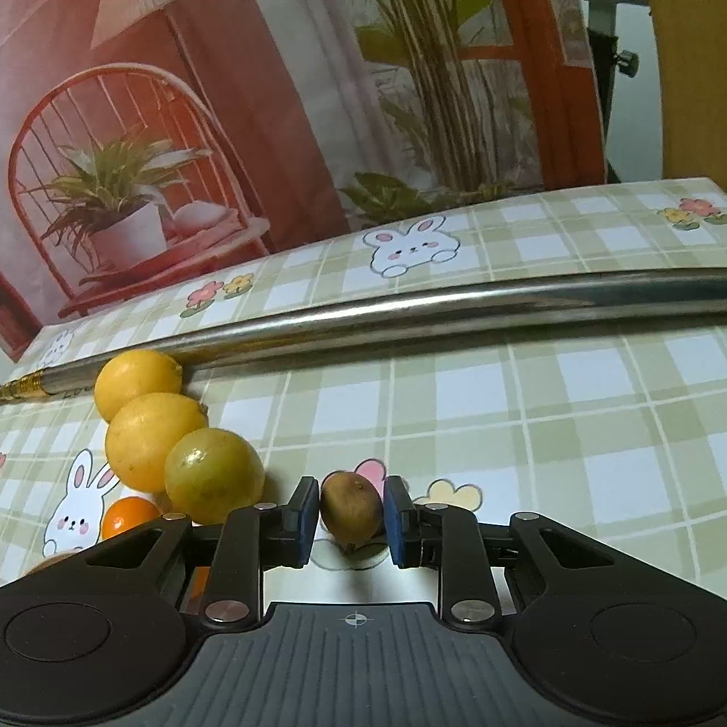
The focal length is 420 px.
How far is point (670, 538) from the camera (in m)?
0.13
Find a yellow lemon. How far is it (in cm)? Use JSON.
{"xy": [213, 470], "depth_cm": 19.0}
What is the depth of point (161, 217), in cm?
59.3
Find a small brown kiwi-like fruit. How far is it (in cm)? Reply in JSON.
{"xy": [349, 501], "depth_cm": 14.0}
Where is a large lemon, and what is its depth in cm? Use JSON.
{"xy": [145, 430], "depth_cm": 21.3}
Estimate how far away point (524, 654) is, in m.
0.04
